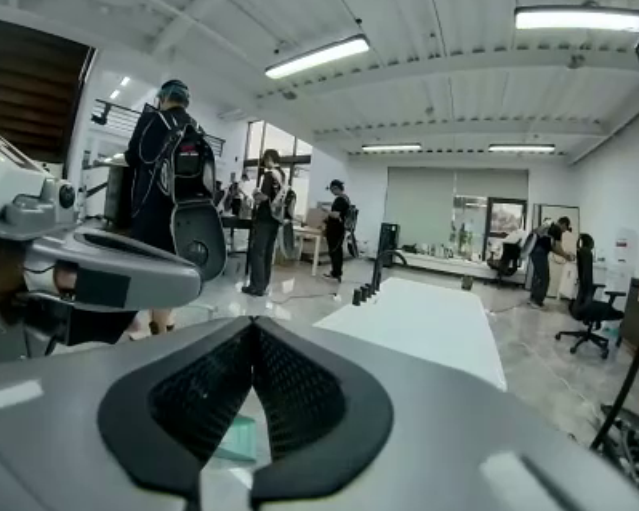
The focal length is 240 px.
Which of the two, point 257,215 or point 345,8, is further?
point 257,215

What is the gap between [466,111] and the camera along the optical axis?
123.11 inches

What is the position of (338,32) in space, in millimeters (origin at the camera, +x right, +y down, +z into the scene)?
(316, -2098, 1766)

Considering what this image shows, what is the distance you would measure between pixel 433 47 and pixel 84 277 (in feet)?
9.80

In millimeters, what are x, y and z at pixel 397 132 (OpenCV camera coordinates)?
(1511, -2147, 4050)

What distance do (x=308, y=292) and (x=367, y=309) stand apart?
1.91 metres

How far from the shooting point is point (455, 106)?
9.964 ft

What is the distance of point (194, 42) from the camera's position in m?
1.74

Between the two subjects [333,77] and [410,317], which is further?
[333,77]

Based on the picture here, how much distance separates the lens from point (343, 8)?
1455mm

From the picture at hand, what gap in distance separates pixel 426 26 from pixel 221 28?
6.574 feet

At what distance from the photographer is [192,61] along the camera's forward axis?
2063mm

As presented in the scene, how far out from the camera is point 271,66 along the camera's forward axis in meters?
1.95

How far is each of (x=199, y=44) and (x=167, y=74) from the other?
541mm

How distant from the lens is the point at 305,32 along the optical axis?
177.3 cm

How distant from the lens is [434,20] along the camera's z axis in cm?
146.5

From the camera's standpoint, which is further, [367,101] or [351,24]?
[367,101]

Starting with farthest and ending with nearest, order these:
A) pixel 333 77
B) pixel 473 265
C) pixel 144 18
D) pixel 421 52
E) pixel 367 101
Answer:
1. pixel 473 265
2. pixel 367 101
3. pixel 333 77
4. pixel 421 52
5. pixel 144 18

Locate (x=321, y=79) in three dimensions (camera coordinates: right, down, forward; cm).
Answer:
(12.7, -224.5, 263.8)

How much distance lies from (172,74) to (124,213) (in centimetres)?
197.1

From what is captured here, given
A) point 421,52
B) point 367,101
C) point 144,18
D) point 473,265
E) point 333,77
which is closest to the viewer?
point 144,18

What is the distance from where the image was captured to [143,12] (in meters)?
1.12

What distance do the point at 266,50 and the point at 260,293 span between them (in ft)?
9.21
